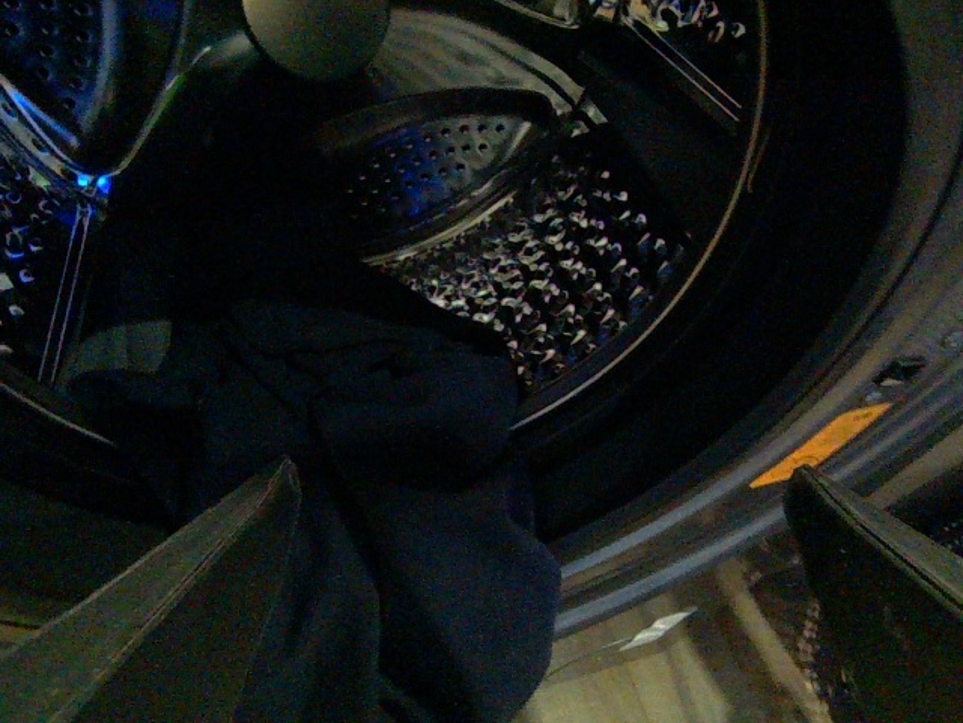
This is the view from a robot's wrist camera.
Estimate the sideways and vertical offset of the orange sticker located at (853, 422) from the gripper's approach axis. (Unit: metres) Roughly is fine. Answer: Right 0.15 metres, then down 0.08 metres.
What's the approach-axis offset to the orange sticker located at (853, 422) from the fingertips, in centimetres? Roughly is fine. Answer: 14 centimetres.
